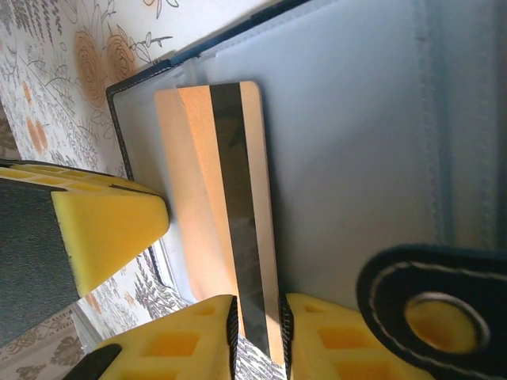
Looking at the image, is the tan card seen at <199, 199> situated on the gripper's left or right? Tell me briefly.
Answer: The tan card seen at <199, 199>? left.
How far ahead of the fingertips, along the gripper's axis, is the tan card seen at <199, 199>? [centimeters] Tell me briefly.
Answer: 2.1 centimetres.
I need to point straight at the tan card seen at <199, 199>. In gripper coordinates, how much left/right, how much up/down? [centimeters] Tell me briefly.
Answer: It's 1.9 centimetres left and 2.6 centimetres up.
